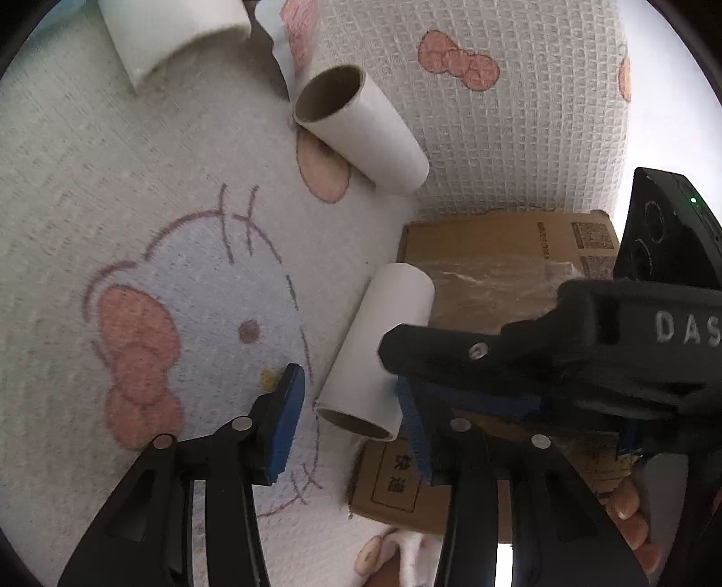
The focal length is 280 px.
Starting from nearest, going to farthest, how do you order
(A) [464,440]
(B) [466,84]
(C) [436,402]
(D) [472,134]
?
(A) [464,440] < (C) [436,402] < (B) [466,84] < (D) [472,134]

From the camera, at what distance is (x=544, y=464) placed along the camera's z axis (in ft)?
0.175

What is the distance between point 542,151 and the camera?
0.563 ft

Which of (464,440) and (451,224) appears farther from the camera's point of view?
(451,224)

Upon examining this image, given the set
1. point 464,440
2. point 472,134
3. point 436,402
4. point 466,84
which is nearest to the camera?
point 464,440

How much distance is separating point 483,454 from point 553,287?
5.38 inches

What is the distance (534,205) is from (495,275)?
12.3cm

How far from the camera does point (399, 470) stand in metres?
0.154

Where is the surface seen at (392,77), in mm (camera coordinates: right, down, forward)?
(26, -156, 148)

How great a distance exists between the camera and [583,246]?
5.84 inches

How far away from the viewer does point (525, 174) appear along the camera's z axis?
0.646 feet

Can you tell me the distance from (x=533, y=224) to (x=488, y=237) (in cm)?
4.1

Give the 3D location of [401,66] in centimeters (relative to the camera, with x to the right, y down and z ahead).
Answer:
(3.1, -16.1, 14.0)

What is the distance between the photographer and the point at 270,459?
0.066 metres

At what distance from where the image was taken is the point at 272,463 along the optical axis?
0.066 m

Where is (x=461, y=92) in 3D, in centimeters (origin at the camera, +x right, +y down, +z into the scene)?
(7.7, -15.2, 15.2)

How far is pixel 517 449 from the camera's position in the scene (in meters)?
0.063

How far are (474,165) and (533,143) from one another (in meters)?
0.059

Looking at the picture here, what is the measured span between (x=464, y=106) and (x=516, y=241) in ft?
0.362

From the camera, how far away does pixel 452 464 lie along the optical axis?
64 millimetres

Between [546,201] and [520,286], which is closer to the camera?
[520,286]

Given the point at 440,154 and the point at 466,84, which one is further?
the point at 440,154
